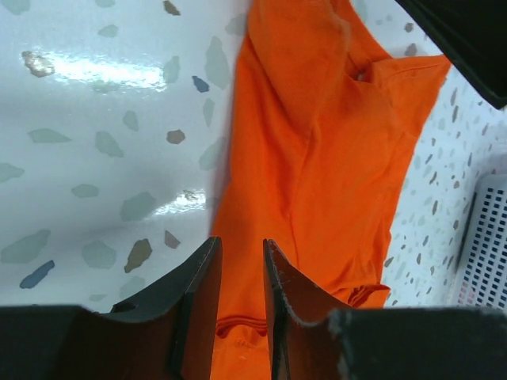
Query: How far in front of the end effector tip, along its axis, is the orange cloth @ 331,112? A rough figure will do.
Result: 105 mm
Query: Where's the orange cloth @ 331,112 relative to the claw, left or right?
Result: Right
